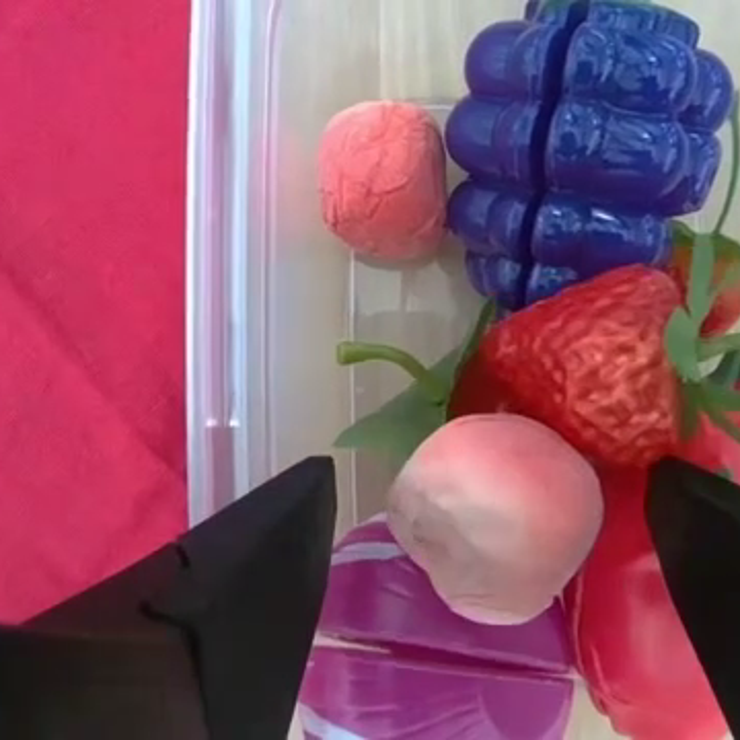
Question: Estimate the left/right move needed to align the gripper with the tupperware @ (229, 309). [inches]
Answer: left by 2.1

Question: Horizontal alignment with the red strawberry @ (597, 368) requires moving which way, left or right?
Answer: right

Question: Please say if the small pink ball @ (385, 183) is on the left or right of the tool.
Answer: left

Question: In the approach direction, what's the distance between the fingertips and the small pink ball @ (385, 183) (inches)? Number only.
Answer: 1.1

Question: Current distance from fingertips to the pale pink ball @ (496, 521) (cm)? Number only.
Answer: 2.1

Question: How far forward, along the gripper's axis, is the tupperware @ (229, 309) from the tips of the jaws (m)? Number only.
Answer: 0.040

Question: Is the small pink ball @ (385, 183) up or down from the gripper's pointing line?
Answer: up

